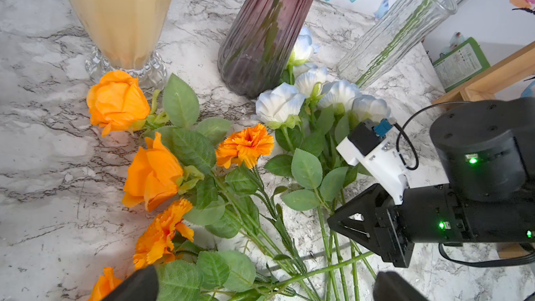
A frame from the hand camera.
- Plotting raw top-origin pixel (x, y) centers on a standard y-up chart, which point sits nearer the chart's bottom, the purple vase or the orange marigold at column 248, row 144?
= the purple vase
- If a waterline drawn on the image rose steadily from its bottom edge, which of the orange marigold or the purple vase would it reach first?
= the orange marigold
